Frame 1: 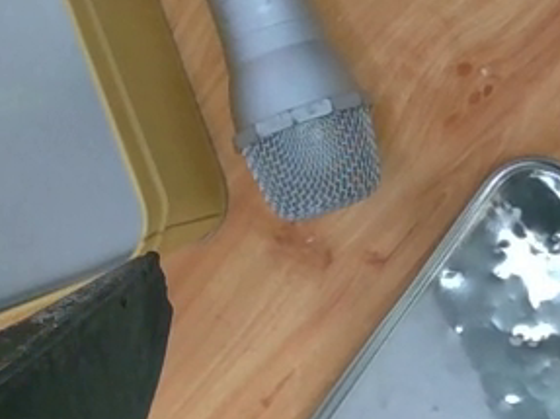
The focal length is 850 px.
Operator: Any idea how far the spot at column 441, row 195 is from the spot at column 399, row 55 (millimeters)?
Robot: roughly 53 millimetres
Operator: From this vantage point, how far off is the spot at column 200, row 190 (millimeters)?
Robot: roughly 316 millimetres
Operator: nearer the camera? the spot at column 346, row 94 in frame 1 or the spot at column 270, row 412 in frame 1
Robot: the spot at column 346, row 94 in frame 1
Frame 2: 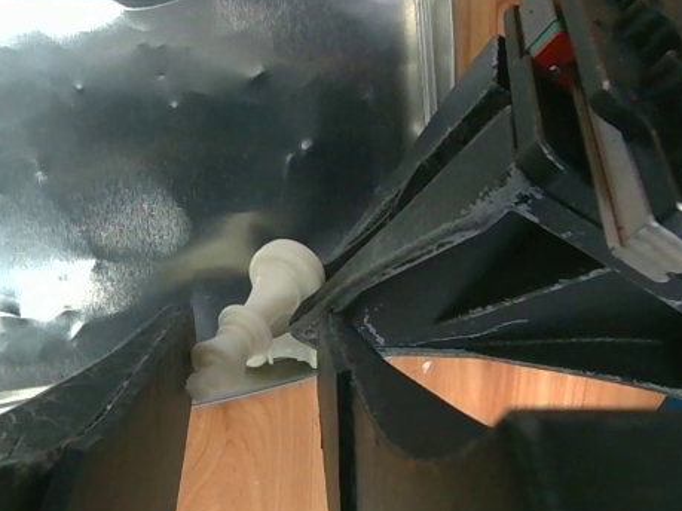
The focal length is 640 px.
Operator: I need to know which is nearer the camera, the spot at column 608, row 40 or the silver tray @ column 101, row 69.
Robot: the spot at column 608, row 40
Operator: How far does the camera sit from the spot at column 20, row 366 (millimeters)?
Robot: roughly 162 millimetres
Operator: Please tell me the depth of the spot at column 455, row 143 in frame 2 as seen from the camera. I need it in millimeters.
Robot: roughly 133 millimetres
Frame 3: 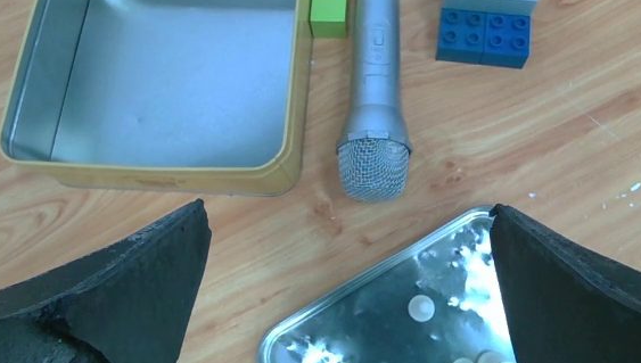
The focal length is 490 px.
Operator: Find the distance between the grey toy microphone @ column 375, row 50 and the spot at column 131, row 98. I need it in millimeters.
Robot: roughly 185 millimetres
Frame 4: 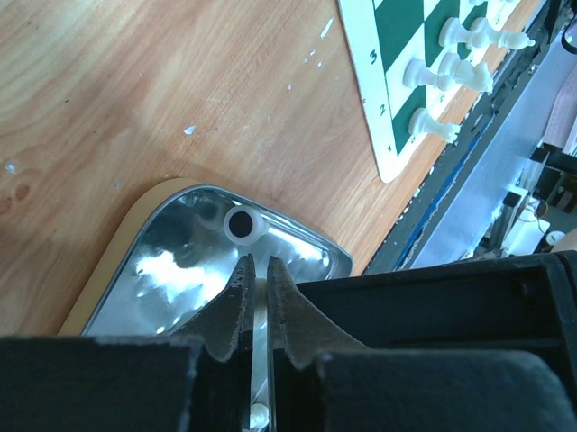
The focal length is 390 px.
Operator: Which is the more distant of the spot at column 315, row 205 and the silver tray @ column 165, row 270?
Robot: the spot at column 315, row 205
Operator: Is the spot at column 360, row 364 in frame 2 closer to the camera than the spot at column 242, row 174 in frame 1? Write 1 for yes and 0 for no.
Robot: 1
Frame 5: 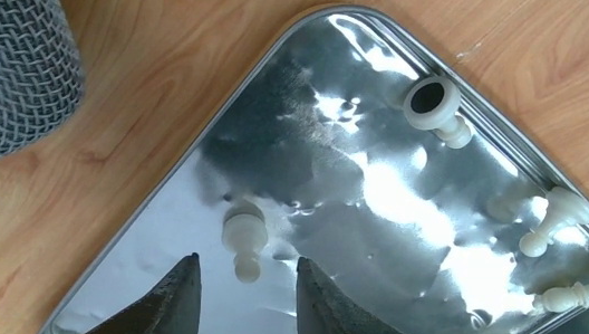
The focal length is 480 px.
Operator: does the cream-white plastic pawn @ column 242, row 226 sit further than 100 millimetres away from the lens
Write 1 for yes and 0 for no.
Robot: 1
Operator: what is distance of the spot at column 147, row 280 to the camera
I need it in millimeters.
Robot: roughly 177 millimetres
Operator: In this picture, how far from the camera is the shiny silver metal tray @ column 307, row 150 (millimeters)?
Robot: roughly 155 millimetres
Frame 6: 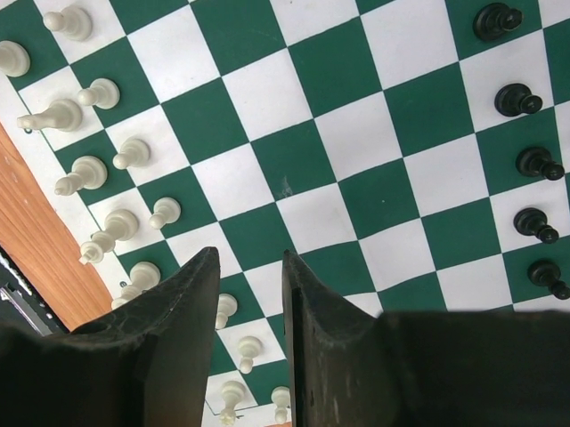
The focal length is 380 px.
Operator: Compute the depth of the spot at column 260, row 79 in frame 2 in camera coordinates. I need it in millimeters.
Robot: roughly 172 millimetres
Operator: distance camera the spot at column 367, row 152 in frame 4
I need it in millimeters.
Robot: roughly 229 millimetres
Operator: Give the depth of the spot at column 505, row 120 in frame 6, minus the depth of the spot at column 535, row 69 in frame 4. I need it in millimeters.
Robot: -237 millimetres
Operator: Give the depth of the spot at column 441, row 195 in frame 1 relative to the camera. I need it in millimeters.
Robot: roughly 304 millimetres
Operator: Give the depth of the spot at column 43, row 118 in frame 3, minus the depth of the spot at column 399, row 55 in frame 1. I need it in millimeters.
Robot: 52 millimetres
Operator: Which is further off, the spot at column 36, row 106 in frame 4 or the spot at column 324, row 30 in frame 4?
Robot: the spot at column 324, row 30 in frame 4
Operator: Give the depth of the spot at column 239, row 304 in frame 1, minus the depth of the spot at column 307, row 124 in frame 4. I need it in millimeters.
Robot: 173 millimetres
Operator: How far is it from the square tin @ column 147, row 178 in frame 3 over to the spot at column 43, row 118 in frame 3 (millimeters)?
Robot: roughly 103 millimetres
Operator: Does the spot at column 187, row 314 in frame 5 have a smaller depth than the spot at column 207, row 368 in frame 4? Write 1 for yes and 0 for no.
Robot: 0
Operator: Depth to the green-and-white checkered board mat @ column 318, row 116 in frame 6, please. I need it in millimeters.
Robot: roughly 200 millimetres
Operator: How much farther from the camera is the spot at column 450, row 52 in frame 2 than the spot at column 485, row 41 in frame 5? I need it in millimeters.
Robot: 43 millimetres
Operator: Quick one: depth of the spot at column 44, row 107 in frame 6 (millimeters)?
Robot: roughly 207 millimetres
